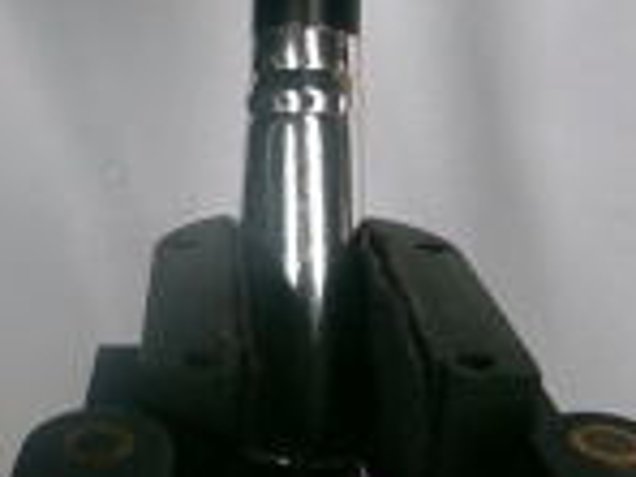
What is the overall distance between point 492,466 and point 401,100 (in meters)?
0.118

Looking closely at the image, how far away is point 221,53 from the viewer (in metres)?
0.185

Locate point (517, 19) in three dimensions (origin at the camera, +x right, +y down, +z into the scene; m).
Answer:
(0.037, -0.042, 0.184)

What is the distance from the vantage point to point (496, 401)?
0.077 metres

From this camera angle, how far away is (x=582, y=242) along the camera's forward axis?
191 mm

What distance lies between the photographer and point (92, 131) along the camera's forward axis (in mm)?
188

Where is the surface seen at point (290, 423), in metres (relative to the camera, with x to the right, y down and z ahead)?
(-0.003, 0.018, 0.089)

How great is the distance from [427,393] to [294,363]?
1.7 cm

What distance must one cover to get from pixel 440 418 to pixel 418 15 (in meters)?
0.122

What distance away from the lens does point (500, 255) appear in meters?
0.192

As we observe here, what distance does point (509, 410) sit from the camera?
3.03 inches

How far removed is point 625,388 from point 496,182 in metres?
0.050

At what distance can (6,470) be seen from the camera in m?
0.201

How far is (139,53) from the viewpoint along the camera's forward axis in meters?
0.185

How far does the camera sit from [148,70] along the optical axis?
0.186m

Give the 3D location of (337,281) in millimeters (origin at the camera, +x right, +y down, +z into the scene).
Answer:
(2, 4, 93)
